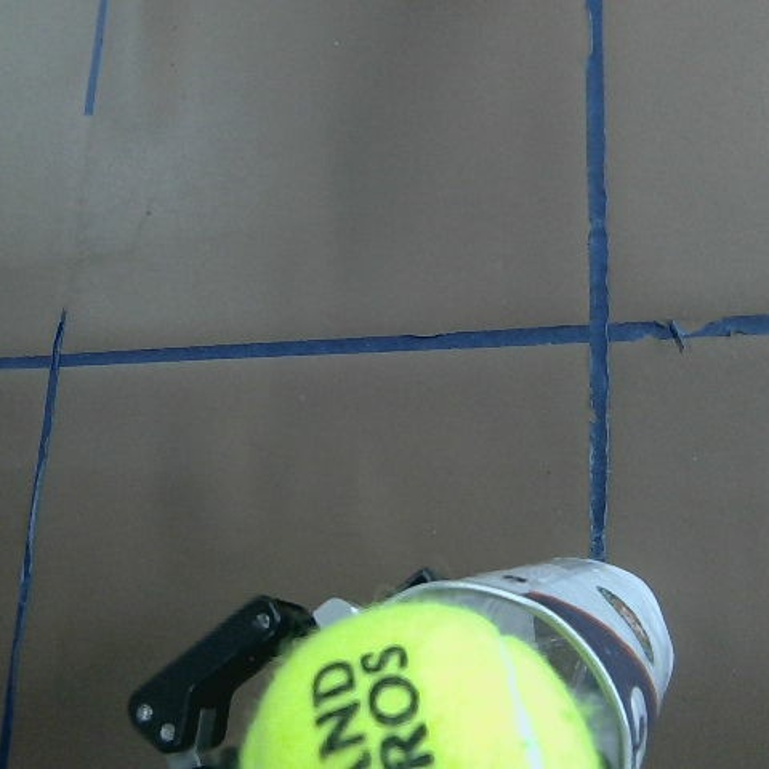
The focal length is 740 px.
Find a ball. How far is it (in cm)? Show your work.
Position in the image: (404, 684)
Edges: (269, 685), (564, 685)
Apparent span = 564 − 269 = 295 px
Real span ≈ 5.9 cm
Distance = focal length × real span ÷ apparent span = 740 × 5.9 ÷ 295 = 14.8 cm
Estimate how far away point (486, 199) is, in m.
0.437
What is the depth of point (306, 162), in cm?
50.1
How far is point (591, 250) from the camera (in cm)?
40.4
